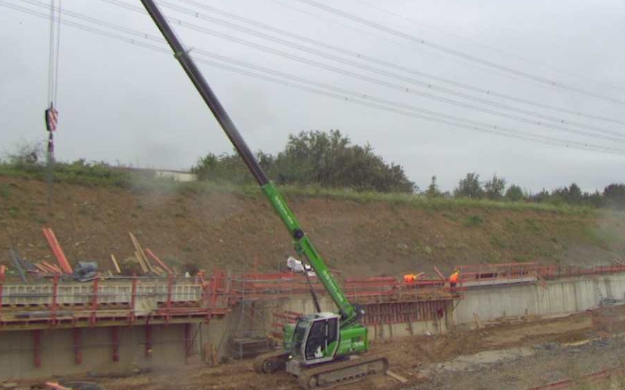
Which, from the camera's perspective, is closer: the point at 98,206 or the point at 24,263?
the point at 24,263

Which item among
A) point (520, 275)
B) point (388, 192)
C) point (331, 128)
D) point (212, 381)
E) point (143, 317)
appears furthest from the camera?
point (331, 128)

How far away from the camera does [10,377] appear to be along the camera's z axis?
28520mm

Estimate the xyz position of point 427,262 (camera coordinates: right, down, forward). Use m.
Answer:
(8.39, 4.74, 50.34)

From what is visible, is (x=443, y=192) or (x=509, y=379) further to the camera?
(x=443, y=192)

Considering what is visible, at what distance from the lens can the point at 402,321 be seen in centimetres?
4357

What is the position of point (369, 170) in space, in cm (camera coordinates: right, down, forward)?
(588, -233, 7101)

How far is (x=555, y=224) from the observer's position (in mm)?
68617

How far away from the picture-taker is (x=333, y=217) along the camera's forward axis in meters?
50.7

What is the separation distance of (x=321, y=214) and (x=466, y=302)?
11.9 metres

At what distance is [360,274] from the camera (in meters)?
45.2

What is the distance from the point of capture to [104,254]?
36199 millimetres

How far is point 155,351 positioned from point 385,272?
18279 millimetres

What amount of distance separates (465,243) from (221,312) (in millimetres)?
27975

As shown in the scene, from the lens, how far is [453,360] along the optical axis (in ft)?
106

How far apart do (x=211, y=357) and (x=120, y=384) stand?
868 centimetres

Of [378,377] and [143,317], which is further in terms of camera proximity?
[143,317]

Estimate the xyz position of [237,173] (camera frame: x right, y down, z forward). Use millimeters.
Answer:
(-5521, -1461, 51562)

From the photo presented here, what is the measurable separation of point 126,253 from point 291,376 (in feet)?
44.5

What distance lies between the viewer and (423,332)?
4448cm

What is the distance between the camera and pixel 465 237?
5700 cm

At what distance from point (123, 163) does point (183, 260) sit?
37.6 ft

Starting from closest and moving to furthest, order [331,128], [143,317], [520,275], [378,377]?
[378,377] < [143,317] < [520,275] < [331,128]
